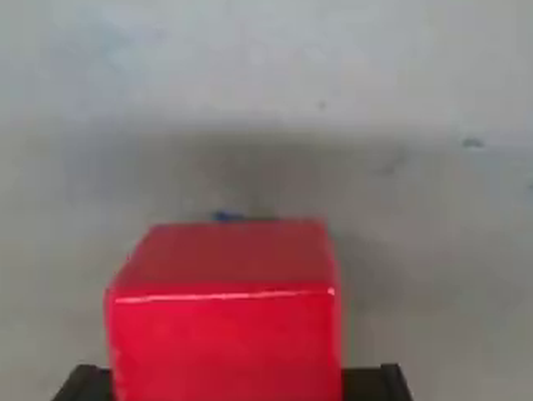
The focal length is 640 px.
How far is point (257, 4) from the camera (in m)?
0.246
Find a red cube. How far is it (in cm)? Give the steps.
Location: (220, 309)
Opposite edges: (111, 359), (339, 351)
Size in the image = sqrt((339 - 111)**2 + (359 - 351)**2) = 228 px
Real size ~ 4.3 cm
Distance = focal length * real size / size in the image = 640 * 4.3 / 228 = 12.1 cm
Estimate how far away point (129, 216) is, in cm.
25.8
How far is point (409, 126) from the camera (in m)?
0.254
